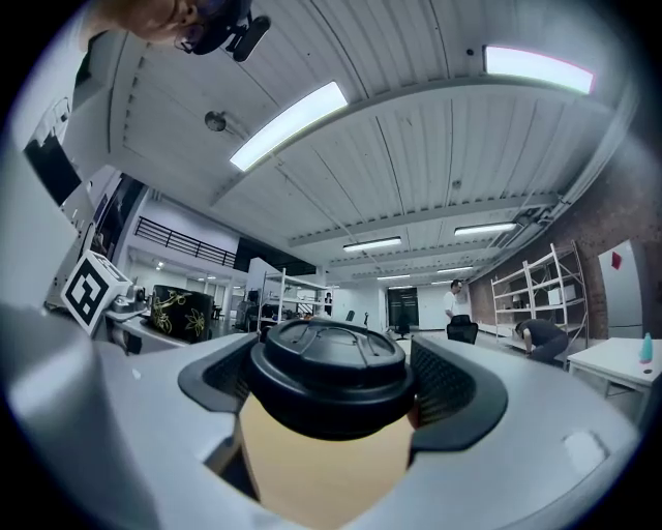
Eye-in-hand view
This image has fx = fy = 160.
Question: Compute the norm of the vector from point (412, 231) to point (250, 177).
A) 143 centimeters
B) 68 centimeters
C) 299 centimeters
Answer: C

Question: Which lies at a shorter distance from the camera: point (445, 147) or point (250, 179)?
A) point (445, 147)
B) point (250, 179)
Answer: A

Question: What depth would a depth sensor at the camera report for point (250, 177)?
A) 328 centimeters
B) 73 centimeters
C) 693 centimeters
D) 155 centimeters
Answer: D

Question: Which lies at the greater depth: point (412, 231) or point (417, 187)?
A) point (412, 231)
B) point (417, 187)
Answer: A

Question: How far back from the lens is point (374, 230)?
A) 187 centimeters
B) 129 centimeters
C) 269 centimeters
Answer: C

Question: In this image, is point (262, 172) over 100 centimeters away from the camera?
A) No
B) Yes
Answer: B

